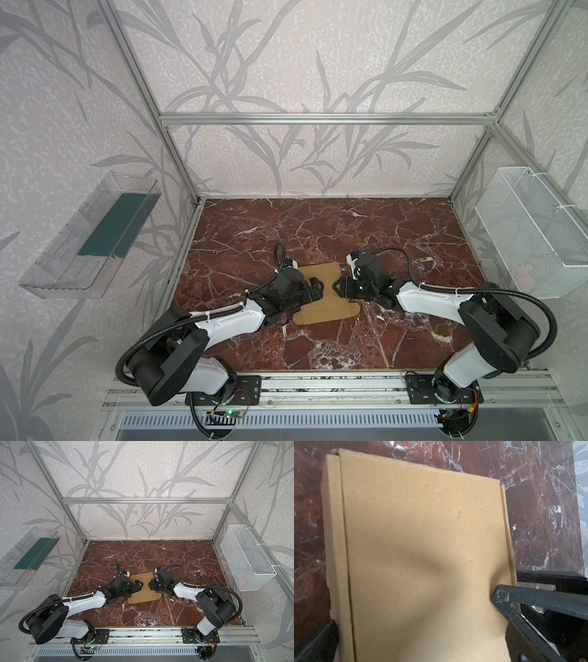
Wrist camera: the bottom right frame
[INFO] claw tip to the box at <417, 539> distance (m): 0.049
